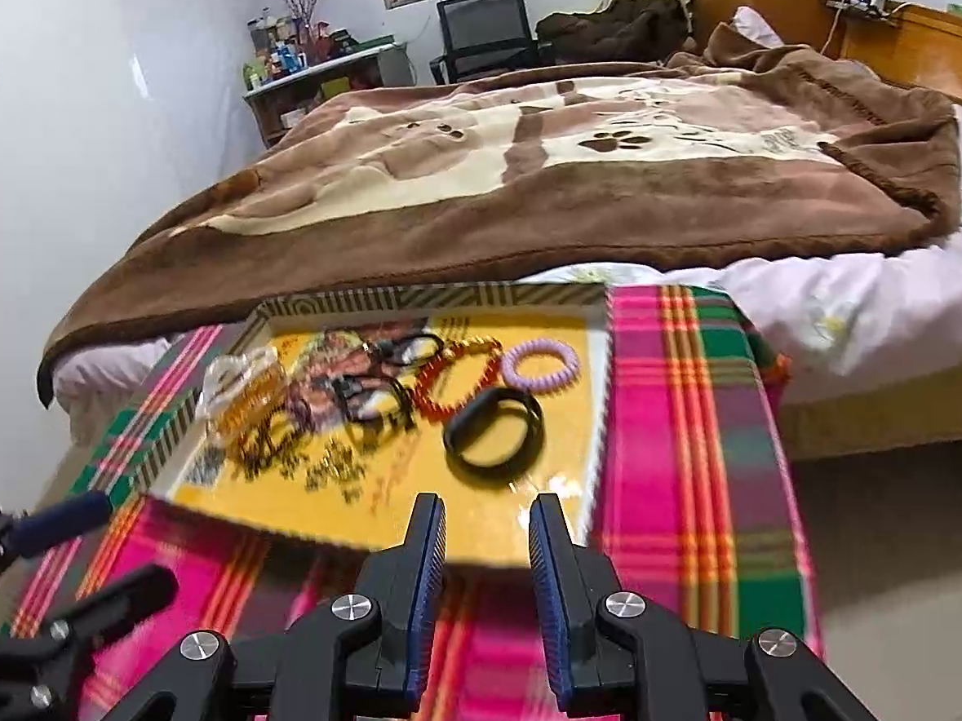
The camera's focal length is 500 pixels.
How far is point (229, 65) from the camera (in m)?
1.837
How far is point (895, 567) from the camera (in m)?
0.593
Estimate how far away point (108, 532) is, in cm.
32.0
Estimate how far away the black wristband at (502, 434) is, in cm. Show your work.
True size ≈ 6.1 cm
Edges: (447, 421), (543, 445)
Apparent size = √((543 - 447)² + (445 - 421)²) = 99 px
Distance = focal length × true size / apparent size = 500 × 6.1 / 99 = 30.8 cm
